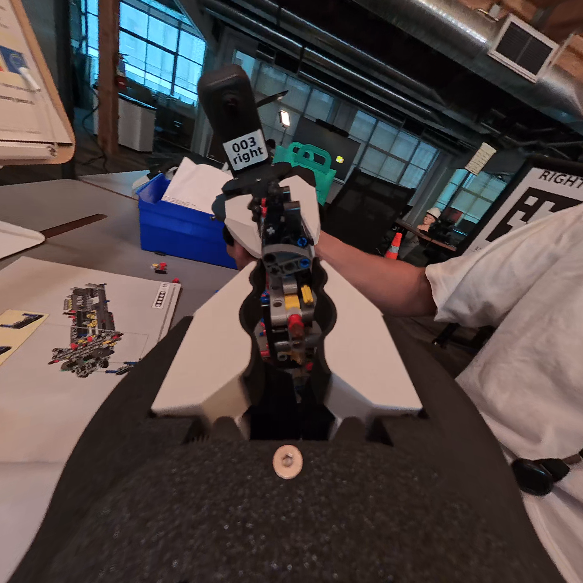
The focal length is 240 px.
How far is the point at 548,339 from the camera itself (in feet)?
0.97

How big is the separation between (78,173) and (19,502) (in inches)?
137.79

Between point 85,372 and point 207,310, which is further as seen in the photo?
point 85,372

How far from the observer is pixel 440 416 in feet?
0.20

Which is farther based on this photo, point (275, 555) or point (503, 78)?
point (503, 78)

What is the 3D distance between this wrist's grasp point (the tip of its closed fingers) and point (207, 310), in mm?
68

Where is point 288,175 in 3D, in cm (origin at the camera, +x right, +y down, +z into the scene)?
(-0.2, -10.6, 22.5)

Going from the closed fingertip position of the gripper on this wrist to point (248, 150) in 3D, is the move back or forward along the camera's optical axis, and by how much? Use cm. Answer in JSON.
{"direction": "forward", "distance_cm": 9.3}

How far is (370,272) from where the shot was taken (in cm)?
36.5

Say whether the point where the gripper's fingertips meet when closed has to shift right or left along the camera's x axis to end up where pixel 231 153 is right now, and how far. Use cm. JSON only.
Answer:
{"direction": "left", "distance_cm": 6.0}

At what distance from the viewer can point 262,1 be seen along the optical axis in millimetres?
3930

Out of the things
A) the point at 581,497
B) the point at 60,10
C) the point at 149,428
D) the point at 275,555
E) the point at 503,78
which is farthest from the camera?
the point at 503,78

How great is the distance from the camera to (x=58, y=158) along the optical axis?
13.19 inches

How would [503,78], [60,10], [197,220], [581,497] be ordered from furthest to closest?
[503,78] > [60,10] > [197,220] > [581,497]

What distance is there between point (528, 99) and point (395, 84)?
227.3 centimetres

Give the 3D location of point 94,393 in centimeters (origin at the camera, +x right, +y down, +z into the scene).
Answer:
(-17.2, 8.9, 21.4)

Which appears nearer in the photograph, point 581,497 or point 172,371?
point 172,371

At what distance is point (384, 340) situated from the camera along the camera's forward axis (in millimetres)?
84

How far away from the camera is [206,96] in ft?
0.66

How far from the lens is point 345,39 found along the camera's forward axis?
4.10 metres

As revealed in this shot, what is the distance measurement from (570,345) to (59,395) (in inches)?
20.14

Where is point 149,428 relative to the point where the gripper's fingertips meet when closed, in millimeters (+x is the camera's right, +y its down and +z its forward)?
(-34, 47, -94)

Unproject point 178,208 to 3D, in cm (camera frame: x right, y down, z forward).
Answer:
(-19.2, -14.0, 41.4)

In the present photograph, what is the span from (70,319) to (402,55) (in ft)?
19.39

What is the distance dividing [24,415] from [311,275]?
0.791 feet

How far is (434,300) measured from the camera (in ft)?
1.30

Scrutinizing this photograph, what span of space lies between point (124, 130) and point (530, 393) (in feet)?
19.00
